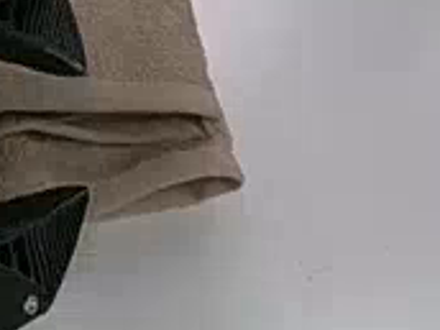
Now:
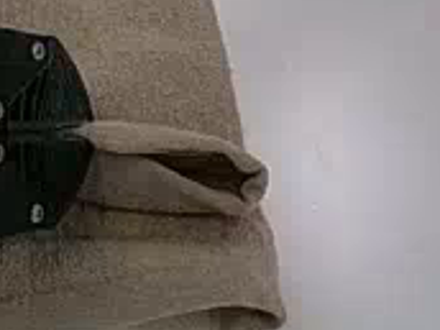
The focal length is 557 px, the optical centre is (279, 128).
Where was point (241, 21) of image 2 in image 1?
out of view
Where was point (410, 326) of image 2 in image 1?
out of view
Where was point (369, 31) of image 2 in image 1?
out of view
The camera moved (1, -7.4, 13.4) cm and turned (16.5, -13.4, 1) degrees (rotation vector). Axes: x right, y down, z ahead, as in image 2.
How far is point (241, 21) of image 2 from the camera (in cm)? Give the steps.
Same point in image 1: out of view, so can't triangulate
Depth ≈ 35.9 cm
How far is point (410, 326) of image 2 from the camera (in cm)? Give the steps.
Same point in image 1: out of view, so can't triangulate
Depth ≈ 24.3 cm
